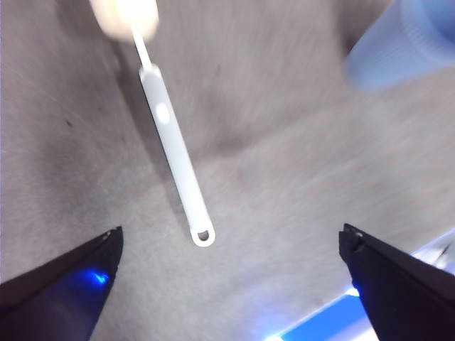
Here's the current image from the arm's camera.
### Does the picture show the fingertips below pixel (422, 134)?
Yes.

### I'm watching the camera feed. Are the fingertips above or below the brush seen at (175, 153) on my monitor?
Below.

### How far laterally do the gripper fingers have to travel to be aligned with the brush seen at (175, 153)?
Left: 51mm.

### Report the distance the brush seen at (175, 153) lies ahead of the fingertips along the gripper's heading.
157mm.

